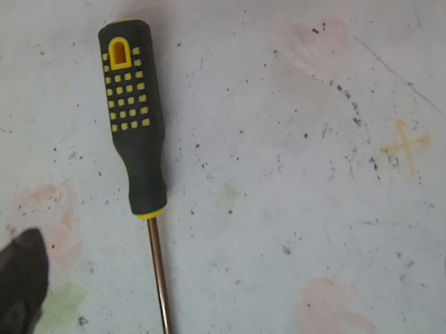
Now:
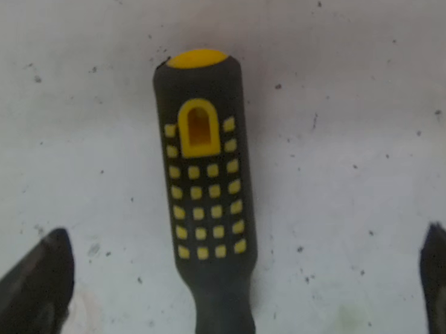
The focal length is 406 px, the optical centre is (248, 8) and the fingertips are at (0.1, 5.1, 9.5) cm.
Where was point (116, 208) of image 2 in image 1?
[85, 127]
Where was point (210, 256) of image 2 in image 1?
[128, 127]
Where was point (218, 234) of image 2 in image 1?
[132, 114]
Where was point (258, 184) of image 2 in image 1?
[168, 102]
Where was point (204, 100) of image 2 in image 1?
[122, 37]
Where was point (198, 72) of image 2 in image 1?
[120, 24]
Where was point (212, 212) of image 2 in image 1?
[129, 101]
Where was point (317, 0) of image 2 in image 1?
out of view
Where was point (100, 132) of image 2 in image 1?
[76, 81]
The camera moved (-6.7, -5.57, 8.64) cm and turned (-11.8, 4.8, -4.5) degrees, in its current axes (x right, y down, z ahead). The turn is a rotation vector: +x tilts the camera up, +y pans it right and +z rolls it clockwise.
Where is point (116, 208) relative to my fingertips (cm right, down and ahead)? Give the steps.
In image 1: (85, 127)
Lens distortion: small
Without the rotation = (85, 127) rotated by (11.8, -4.8, 4.5) degrees = (45, 29)
Shift in y = 29 - 208 = -179 px
Pixels from centre = 29 - 8 = 21 px
Depth = (focal length * move down - pixels from centre * move ahead) / shift = (406 * (-5.57) - 21 * 8.64) / (-179) = (-2261.42 - 181.44) / (-179) = -2442.86 / (-179) = 13.6 cm
Right of the camera: about -4.4 cm
Down from the camera: about 6.3 cm
Offset = (right, down, depth) - fingertips = (-4.4, 6.3, 13.6) - (0.1, 5.1, 9.5) = (-4.5, 1.2, 4.1) cm
Between the fingers? no
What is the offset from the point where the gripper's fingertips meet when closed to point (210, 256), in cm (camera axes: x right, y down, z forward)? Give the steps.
In image 1: (128, 127)
Lens distortion: small
Without the rotation = (128, 127) rotated by (11.8, -4.8, 4.5) degrees = (89, 31)
Shift in y = 31 - 256 = -225 px
Pixels from centre = 31 - 8 = 23 px
Depth = (focal length * move down - pixels from centre * move ahead) / shift = (406 * (-5.57) - 23 * 8.64) / (-225) = (-2261.42 - 198.72) / (-225) = -2460.14 / (-225) = 10.9 cm
Right of the camera: about -1.0 cm
Down from the camera: about 6.2 cm
Offset = (right, down, depth) - fingertips = (-1.0, 6.2, 10.9) - (0.1, 5.1, 9.5) = (-1.1, 1.1, 1.4) cm
Between the fingers? maybe
